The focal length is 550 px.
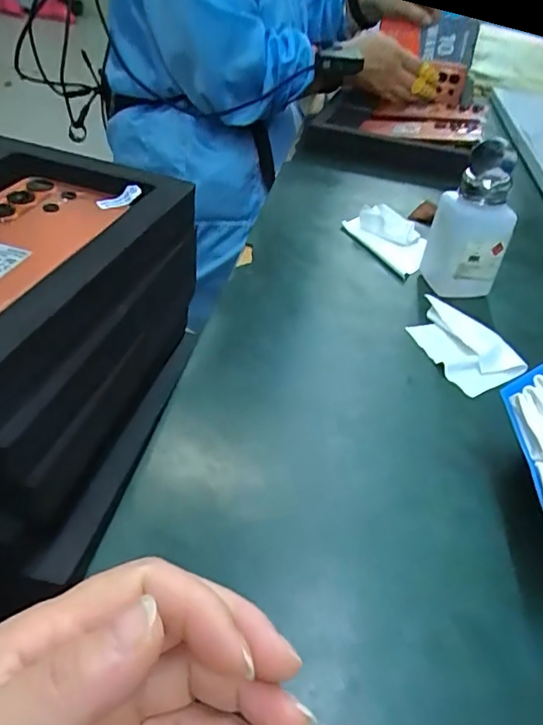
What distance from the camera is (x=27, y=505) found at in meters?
0.253

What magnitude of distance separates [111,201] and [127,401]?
0.128 m

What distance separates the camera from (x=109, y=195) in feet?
1.160

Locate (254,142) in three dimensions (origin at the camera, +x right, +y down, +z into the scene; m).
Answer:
(-0.025, -0.334, 0.837)

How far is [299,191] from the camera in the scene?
2.143ft

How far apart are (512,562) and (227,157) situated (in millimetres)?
734

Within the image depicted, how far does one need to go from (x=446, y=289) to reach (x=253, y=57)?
46.9 centimetres

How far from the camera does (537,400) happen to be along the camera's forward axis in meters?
0.308

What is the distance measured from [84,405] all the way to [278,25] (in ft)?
2.418

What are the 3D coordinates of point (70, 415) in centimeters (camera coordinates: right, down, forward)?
(-9.7, 2.6, 26.6)

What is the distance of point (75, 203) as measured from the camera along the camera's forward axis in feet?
1.134

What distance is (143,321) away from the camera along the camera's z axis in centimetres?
32.3

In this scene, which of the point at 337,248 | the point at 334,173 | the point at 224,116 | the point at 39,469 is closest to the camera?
the point at 39,469

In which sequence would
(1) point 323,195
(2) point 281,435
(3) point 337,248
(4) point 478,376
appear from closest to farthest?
(2) point 281,435
(4) point 478,376
(3) point 337,248
(1) point 323,195

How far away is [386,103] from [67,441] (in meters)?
0.843

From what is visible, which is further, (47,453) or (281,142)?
(281,142)

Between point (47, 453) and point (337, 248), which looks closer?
point (47, 453)

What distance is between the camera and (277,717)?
0.539 feet

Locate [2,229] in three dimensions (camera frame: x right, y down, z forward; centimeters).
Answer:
(-15.7, -7.8, 32.2)

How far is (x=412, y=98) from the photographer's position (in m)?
0.891

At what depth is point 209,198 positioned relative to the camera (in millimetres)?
868

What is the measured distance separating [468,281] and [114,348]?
32.2cm

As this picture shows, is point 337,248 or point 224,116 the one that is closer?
point 337,248
